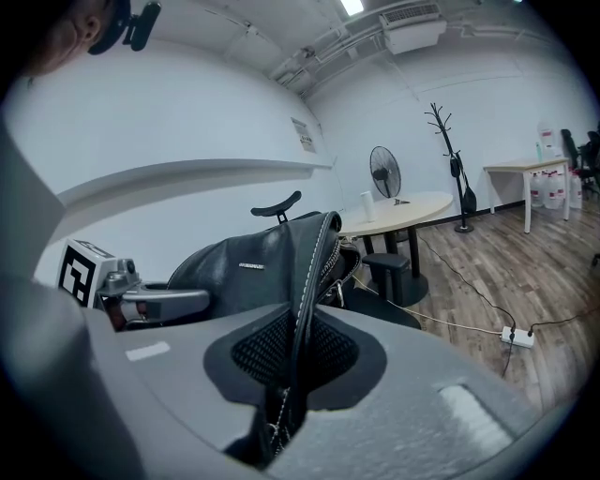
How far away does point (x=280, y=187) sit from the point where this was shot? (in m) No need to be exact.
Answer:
1.4 m.
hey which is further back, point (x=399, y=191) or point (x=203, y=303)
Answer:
Point (x=399, y=191).
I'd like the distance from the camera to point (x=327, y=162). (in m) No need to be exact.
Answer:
2.2 m.
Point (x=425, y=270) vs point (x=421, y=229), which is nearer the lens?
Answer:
Point (x=425, y=270).
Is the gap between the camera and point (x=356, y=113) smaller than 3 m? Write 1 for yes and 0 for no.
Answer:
1
